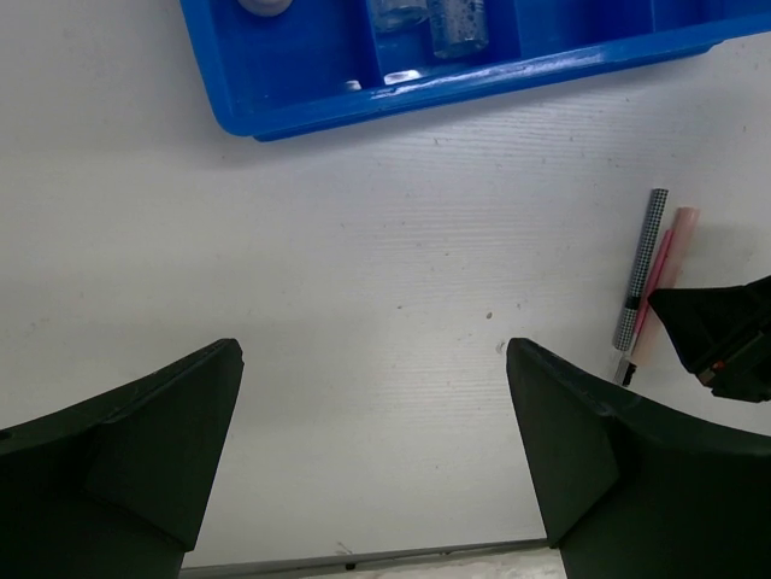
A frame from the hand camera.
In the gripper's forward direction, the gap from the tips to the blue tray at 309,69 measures 9.1 inches.
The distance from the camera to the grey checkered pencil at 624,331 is 14.9 inches.
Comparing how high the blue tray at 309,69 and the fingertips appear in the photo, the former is higher.
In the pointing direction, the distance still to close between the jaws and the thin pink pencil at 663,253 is 6.9 inches.
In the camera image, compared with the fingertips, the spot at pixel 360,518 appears lower.
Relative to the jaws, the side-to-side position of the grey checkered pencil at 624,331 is 7.8 inches to the right.
